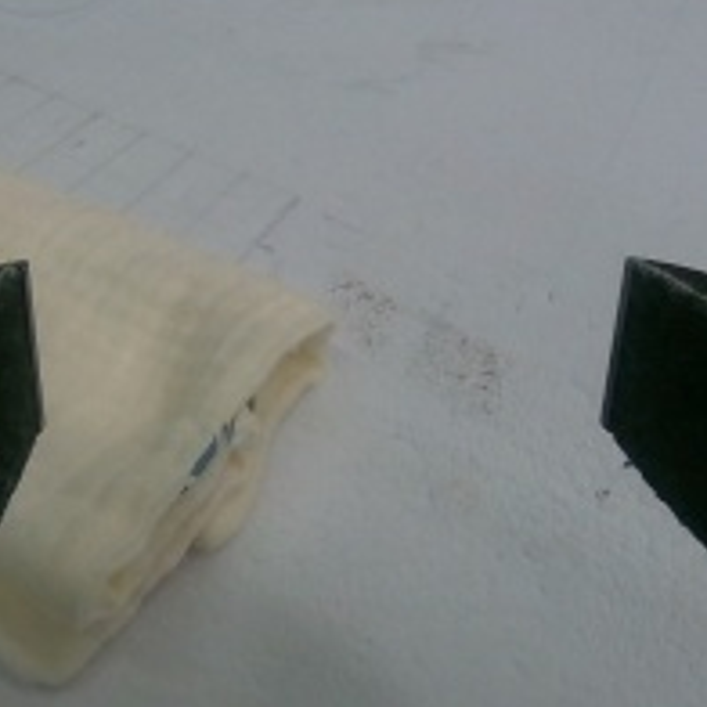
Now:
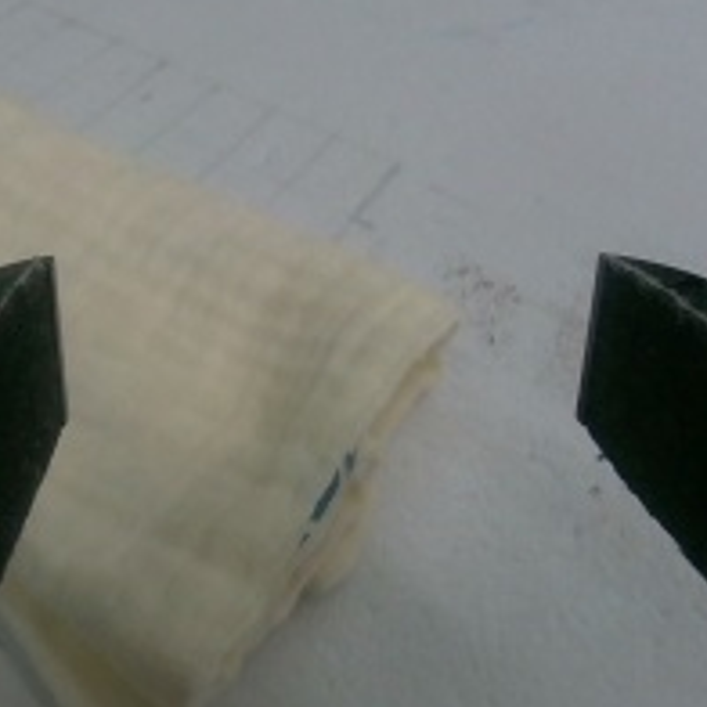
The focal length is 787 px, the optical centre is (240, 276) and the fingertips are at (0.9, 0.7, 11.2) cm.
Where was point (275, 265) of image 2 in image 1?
[180, 278]
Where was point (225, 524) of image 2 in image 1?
[121, 480]
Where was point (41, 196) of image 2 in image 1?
out of view
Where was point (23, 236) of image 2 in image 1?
out of view
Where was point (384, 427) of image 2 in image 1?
[269, 410]
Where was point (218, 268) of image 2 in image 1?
[132, 282]
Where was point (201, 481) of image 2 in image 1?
[107, 452]
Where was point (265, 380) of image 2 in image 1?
[166, 372]
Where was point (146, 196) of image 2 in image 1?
[74, 224]
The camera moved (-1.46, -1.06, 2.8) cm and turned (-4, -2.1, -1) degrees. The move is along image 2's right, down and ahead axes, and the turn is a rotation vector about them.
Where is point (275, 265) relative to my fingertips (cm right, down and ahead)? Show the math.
Same point in image 1: (180, 278)
Lens distortion: small
With the camera's turn undone = (180, 278) rotated by (4, 2.1, 1) degrees = (209, 222)
Disparity in x = 209 - 275 = -66 px
Pixels from centre = 209 - 240 = -31 px
Depth = (focal length * move right - pixels from centre * move ahead) / disparity = (787 * (-1.46) - (-31) * 2.8) / (-66) = (-1149.02 - (-86.8)) / (-66) = -1062.22 / (-66) = 16.1 cm
Right of the camera = (x - centre x) * depth / focal length = (275 - 240) * 16.1 / 787 = 0.7 cm
Down from the camera = (y - centre y) * depth / focal length = (265 - 276) * 16.1 / 787 = -0.2 cm
From the fingertips = (right, down, depth) - fingertips = (0.7, -0.2, 16.1) - (0.9, 0.7, 11.2) = (-0.2, -0.9, 4.9) cm
Between the fingers? no
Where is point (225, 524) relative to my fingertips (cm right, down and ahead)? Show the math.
Same point in image 1: (121, 480)
Lens distortion: small
With the camera's turn undone = (121, 480) rotated by (4, 2.1, 1) degrees = (149, 420)
Disparity in y = 420 - 524 = -104 px
Pixels from centre = 420 - 276 = 144 px
Depth = (focal length * move down - pixels from centre * move ahead) / disparity = (787 * (-1.06) - 144 * 2.8) / (-104) = (-834.22 - 403.2) / (-104) = -1237.42 / (-104) = 11.9 cm
Right of the camera = (x - centre x) * depth / focal length = (225 - 240) * 11.9 / 787 = -0.2 cm
Down from the camera = (y - centre y) * depth / focal length = (524 - 276) * 11.9 / 787 = 3.7 cm
From the fingertips = (right, down, depth) - fingertips = (-0.2, 3.7, 11.9) - (0.9, 0.7, 11.2) = (-1.1, 3.0, 0.7) cm
Between the fingers? no
